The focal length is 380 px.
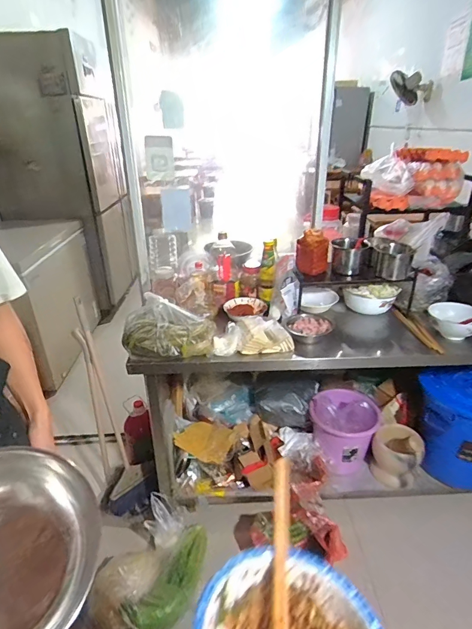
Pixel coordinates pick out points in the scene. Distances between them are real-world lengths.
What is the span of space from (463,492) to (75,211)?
2698mm

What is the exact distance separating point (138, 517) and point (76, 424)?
32.58 inches

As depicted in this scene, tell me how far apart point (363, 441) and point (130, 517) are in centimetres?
95.9

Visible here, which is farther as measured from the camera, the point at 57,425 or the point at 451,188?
the point at 57,425

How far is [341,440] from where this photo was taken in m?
1.44

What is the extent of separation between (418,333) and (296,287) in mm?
426

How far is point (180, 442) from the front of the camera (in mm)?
1448

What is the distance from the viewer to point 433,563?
167.2 centimetres

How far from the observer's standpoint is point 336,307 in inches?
56.20

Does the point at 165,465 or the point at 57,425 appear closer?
the point at 165,465

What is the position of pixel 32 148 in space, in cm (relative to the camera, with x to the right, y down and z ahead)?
(-129.9, -105.8, 242.6)

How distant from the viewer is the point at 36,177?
2507 mm

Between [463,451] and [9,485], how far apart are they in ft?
4.79

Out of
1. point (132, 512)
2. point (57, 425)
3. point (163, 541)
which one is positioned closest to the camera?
point (163, 541)

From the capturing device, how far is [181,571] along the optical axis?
123.7cm

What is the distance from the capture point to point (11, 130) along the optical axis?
7.732 ft

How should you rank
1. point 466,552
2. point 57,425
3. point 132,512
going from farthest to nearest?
point 57,425 → point 466,552 → point 132,512

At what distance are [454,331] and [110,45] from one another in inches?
54.26

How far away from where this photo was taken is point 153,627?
1105mm

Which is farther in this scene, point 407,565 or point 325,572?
point 407,565

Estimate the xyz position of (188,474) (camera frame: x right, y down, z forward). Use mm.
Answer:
(-182, 618, 1470)

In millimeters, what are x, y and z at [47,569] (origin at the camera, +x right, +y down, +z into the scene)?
(-335, 453, 675)

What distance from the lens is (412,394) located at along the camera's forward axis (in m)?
1.44
